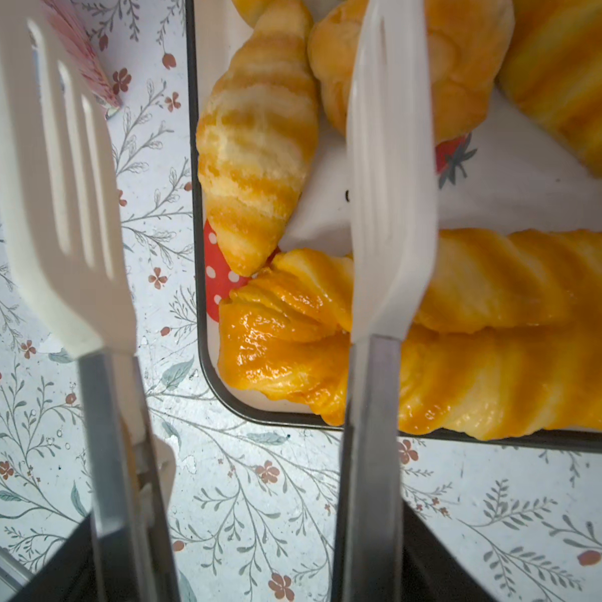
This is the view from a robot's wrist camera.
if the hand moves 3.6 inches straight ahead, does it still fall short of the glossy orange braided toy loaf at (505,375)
No
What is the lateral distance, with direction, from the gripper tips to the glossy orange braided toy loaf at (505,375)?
4.6 inches right
